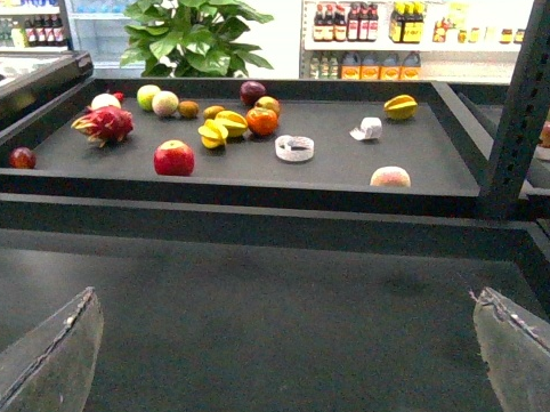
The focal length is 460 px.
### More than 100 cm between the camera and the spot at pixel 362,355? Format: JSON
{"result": false}

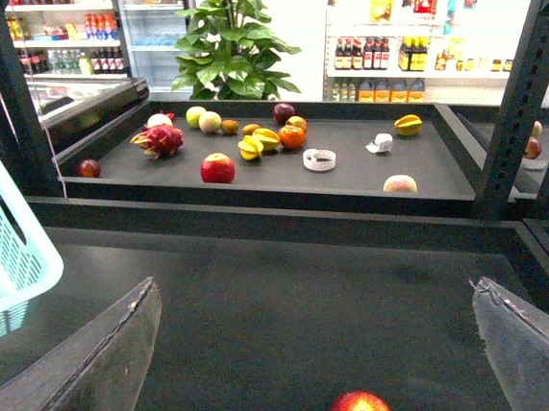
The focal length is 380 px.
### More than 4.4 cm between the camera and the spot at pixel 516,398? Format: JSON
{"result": true}

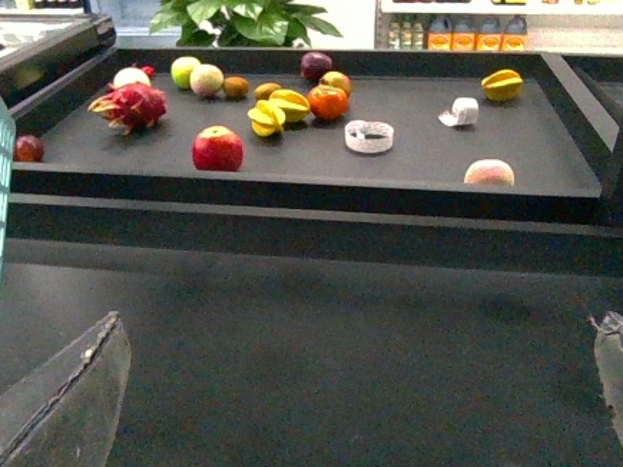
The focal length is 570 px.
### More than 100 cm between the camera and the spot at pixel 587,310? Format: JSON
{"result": false}

